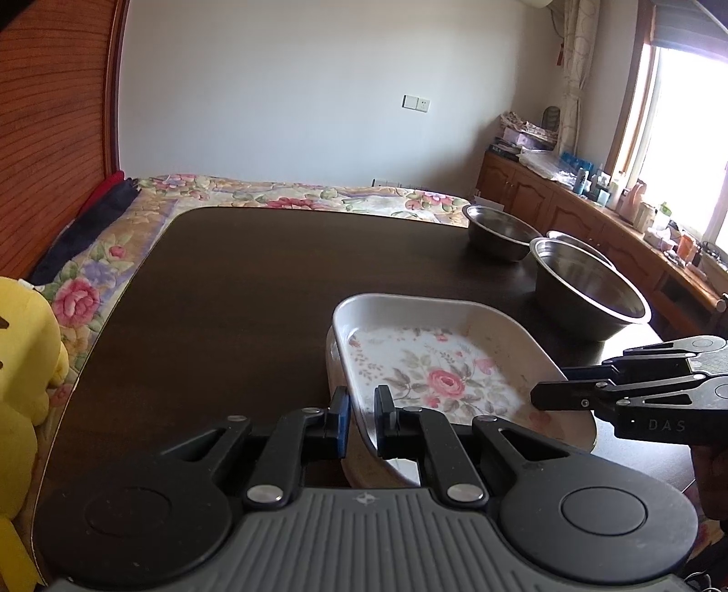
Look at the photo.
Distance from the dark table at (x=237, y=292) to point (x=477, y=174)? [cm] Answer in JSON.
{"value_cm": 235}
Depth to point (x=453, y=208), please. [cm] Answer in JSON.
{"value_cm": 140}
Looking at this photo, what's the depth of point (x=132, y=317)? [cm] Answer in JSON.
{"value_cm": 23}
The floral bedspread at (x=282, y=196) closer than 70 cm to the lens? Answer in JSON.
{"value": false}
Give me the depth of point (x=152, y=442). [cm] Answer in JSON.
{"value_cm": 16}
Quick one: depth of the dark table at (x=237, y=292)? [cm] Answer in JSON.
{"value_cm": 28}
Figure out the depth difference between point (x=477, y=174) and the closer point (x=205, y=61)
[cm] Answer in JSON.
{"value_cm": 84}
